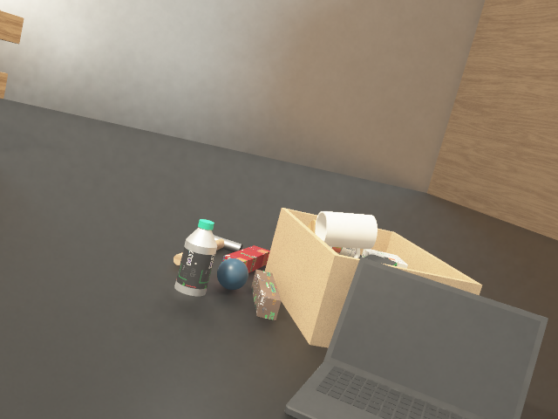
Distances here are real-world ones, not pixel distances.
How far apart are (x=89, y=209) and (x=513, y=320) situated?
3.766ft

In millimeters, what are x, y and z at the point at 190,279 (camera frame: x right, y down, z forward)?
(-172, 137, 1171)

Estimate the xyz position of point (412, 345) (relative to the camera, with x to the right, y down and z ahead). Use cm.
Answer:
(21.4, 21.7, 97.5)

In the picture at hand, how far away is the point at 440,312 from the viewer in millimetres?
981

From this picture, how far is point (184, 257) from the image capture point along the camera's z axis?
1.176 metres

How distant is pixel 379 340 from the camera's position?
98.8 centimetres

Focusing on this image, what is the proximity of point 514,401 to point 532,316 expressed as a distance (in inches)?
5.18

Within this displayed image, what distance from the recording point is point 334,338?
1.005 meters

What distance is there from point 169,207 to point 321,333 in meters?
1.009

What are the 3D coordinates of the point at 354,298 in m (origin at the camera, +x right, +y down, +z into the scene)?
(0.126, 0.150, 1.017)

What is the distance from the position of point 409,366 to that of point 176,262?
59.4 cm

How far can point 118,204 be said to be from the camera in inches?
71.09

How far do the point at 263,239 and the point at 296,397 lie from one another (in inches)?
40.65

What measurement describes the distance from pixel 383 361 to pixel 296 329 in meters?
0.216

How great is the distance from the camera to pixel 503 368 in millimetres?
937

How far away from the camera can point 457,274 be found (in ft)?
3.952

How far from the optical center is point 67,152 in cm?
255.5

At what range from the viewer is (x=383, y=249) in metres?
1.511
